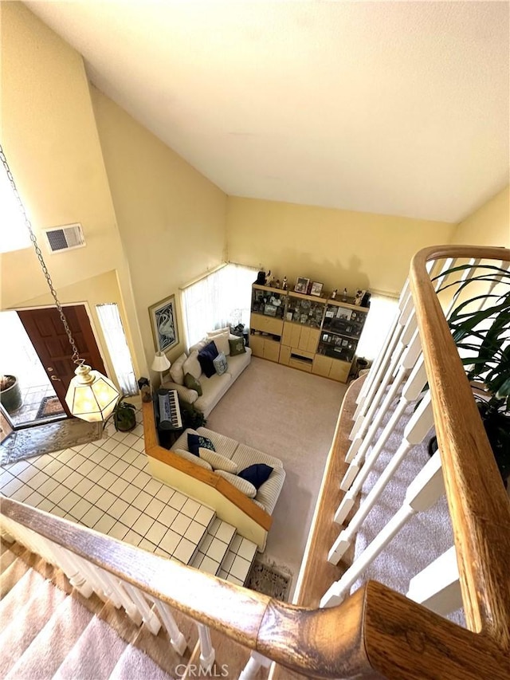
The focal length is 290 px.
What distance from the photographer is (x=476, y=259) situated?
1617mm

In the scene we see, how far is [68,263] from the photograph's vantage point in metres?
2.92

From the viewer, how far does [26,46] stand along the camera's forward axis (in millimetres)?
2182

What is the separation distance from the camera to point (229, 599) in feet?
1.80

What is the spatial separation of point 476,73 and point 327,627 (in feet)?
8.95

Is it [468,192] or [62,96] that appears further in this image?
[468,192]

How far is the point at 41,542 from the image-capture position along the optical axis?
1.49 meters

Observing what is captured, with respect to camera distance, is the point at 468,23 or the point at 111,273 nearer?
the point at 468,23

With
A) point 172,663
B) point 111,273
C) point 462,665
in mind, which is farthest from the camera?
point 111,273

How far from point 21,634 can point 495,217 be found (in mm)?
4894

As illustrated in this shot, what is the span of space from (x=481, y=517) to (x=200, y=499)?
3.58 meters

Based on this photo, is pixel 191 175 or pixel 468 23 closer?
pixel 468 23

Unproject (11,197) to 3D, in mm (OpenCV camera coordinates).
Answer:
(-2059, -1206, 2465)

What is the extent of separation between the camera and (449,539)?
3.83ft

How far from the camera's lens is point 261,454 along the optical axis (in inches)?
163

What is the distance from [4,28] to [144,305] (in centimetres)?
281

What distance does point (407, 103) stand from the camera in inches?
82.8

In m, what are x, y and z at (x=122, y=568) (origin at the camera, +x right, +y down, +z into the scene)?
(-0.34, 0.59, 0.75)

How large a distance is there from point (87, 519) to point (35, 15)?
4443mm

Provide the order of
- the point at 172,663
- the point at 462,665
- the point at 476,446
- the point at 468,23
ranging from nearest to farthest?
the point at 462,665
the point at 476,446
the point at 172,663
the point at 468,23

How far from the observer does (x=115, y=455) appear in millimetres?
3764

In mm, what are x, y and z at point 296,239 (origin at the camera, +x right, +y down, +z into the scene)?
(745, -1822, 5289)

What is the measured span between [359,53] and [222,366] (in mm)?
4427
